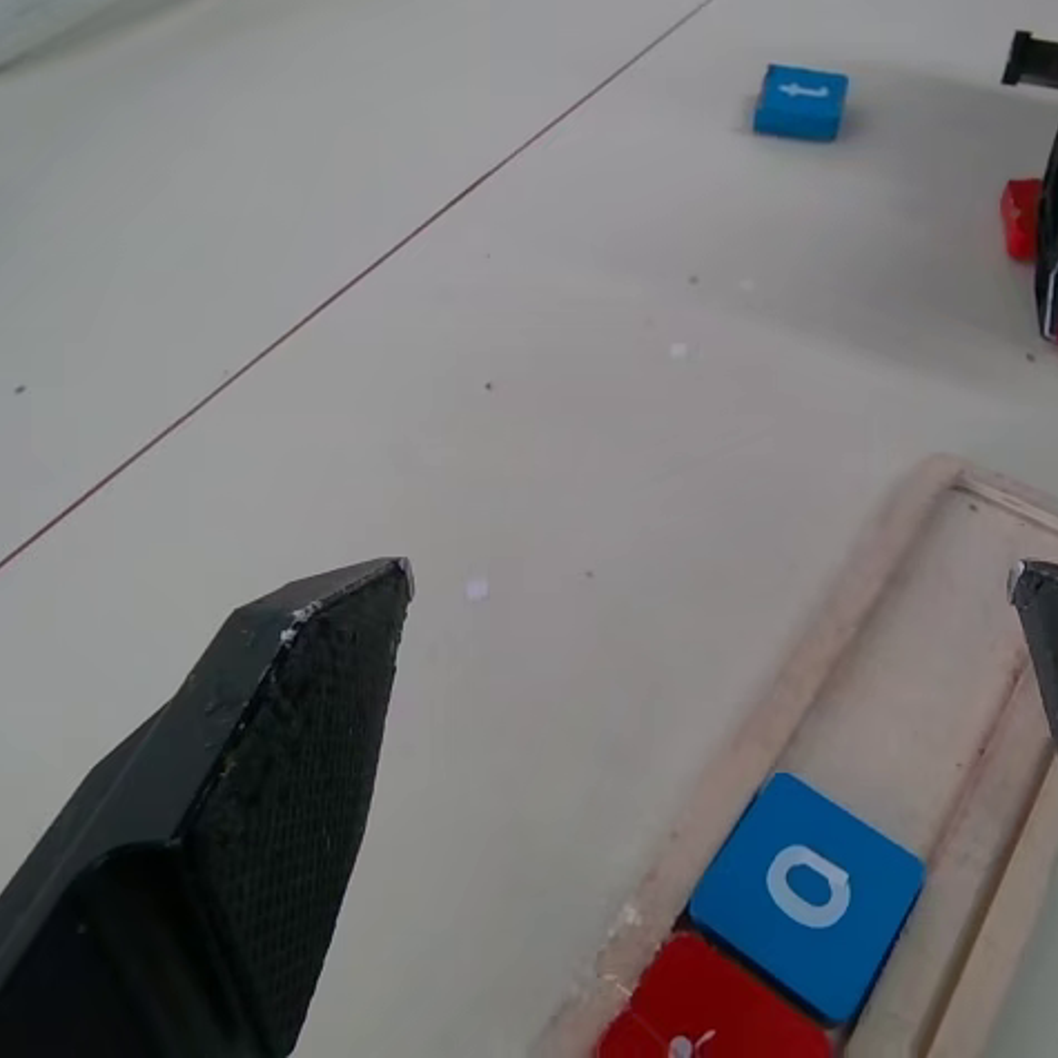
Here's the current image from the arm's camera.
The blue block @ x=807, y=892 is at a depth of 14.7 cm.
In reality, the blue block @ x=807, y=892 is 3.1 cm wide.
